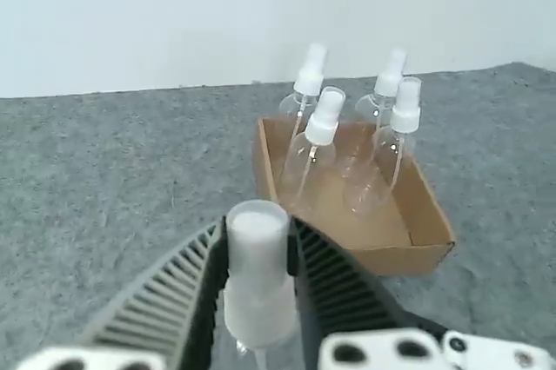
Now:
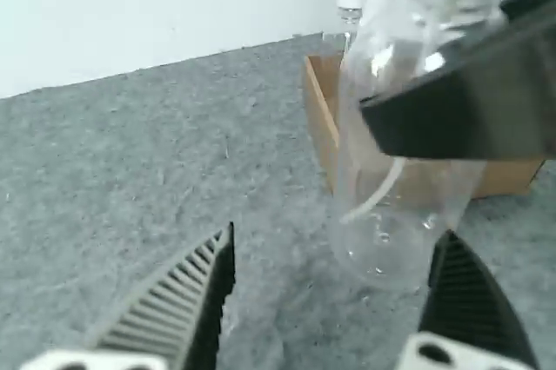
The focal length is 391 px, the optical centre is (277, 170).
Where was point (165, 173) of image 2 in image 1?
[109, 214]
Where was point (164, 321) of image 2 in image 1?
on the gripper
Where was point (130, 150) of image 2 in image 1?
[76, 184]
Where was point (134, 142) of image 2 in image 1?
[80, 176]
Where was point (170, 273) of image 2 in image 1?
on the gripper
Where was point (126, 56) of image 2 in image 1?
[83, 78]
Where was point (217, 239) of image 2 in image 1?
on the gripper
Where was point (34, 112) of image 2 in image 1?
out of view
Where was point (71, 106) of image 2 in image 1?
[18, 125]
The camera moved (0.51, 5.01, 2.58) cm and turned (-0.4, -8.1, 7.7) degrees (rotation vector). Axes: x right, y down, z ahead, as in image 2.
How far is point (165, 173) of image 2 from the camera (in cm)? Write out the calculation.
Same point in image 1: (109, 214)
Lens distortion: small
With the camera's turn undone = (109, 214) rotated by (0.4, 8.1, -7.7) degrees = (178, 227)
Shift in y = 227 - 173 = 54 px
Pixels from centre = 227 - 170 = 57 px
Depth = (focal length × move down - pixels from centre × move ahead) / shift = (391 × 5.01 - 57 × 2.58) / 54 = (1958.91 - 147.06) / 54 = 1811.85 / 54 = 33.6 cm
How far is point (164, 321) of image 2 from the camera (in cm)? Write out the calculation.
Same point in image 1: it moves with the camera, so can't triangulate
Depth ≈ 8.5 cm
